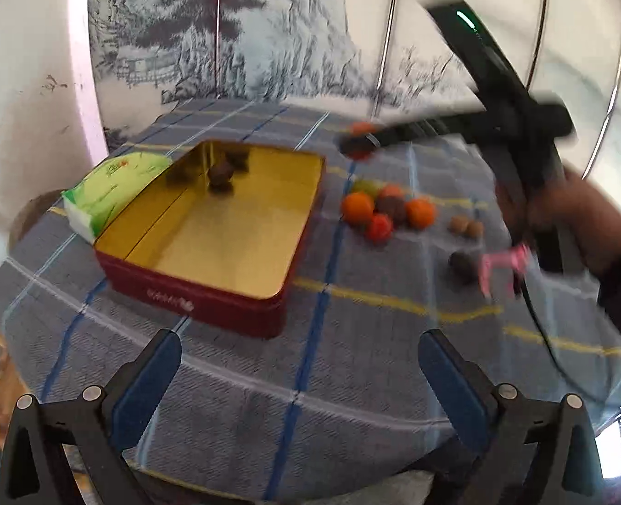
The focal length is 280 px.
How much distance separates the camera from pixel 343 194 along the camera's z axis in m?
0.375

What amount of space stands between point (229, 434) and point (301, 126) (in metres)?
0.561

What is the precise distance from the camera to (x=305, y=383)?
0.190 metres

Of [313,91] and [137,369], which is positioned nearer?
[137,369]

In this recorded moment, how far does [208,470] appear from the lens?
0.134 metres

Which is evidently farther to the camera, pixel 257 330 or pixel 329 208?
pixel 329 208

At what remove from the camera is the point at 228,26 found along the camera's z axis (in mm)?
598

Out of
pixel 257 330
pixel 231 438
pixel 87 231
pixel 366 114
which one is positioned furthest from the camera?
pixel 366 114

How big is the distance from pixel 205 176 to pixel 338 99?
590 millimetres

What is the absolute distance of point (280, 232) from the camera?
0.996 feet

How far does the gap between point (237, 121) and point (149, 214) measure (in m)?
0.377

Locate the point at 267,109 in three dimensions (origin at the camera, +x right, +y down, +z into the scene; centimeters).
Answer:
(-10.7, -36.2, 64.4)

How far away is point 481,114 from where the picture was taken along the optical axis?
12.4 cm

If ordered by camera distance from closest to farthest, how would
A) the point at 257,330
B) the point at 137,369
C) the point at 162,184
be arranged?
the point at 137,369, the point at 257,330, the point at 162,184

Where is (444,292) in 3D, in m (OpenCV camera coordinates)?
(0.139, 0.041, 0.267)

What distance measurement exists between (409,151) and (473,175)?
148mm

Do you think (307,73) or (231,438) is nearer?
(231,438)

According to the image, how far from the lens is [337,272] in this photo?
27.1 centimetres

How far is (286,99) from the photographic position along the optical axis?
77.7cm

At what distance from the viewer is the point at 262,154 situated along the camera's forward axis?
360 millimetres

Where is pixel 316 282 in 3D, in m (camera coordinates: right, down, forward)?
(0.005, 0.028, 0.260)

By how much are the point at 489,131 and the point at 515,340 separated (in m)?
0.221

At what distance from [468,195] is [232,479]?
0.505 m
